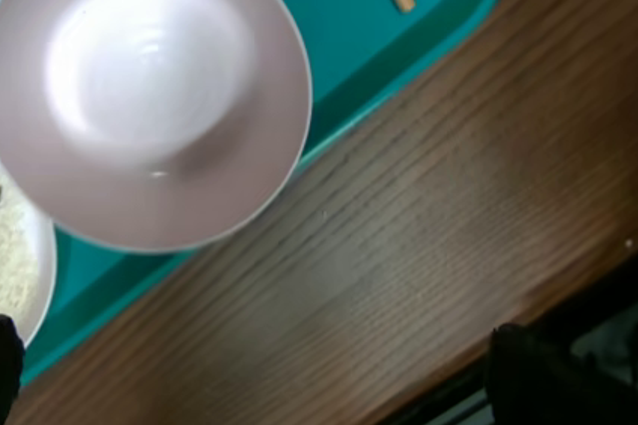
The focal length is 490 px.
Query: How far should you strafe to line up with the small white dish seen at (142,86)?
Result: left 50 millimeters
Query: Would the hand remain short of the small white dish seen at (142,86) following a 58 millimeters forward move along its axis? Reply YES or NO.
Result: YES
